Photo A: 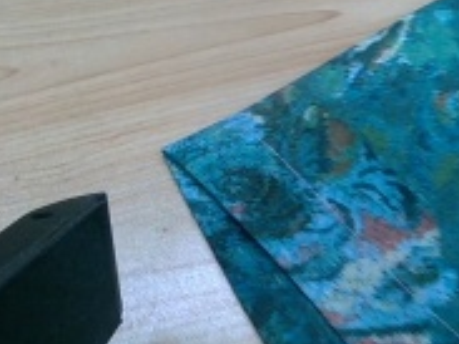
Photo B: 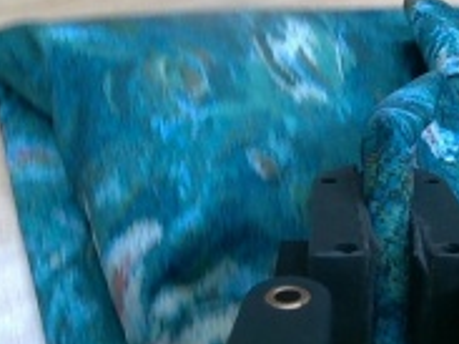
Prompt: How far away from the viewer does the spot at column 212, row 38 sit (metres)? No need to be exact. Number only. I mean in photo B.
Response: 0.15

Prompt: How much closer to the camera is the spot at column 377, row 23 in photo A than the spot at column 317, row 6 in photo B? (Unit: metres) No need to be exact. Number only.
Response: 0.05

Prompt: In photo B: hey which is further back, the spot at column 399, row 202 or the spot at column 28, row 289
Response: spot at column 28, row 289

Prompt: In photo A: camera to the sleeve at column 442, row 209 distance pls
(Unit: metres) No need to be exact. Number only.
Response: 0.13

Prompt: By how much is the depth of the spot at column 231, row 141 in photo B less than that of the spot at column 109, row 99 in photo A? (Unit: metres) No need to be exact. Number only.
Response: 0.02

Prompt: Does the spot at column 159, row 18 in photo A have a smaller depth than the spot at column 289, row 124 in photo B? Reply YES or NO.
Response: NO

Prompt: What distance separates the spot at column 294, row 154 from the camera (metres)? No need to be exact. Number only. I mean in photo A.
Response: 0.14

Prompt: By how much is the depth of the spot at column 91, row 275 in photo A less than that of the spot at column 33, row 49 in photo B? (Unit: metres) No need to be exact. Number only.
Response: 0.05

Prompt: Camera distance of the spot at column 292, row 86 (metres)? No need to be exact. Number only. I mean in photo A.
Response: 0.15

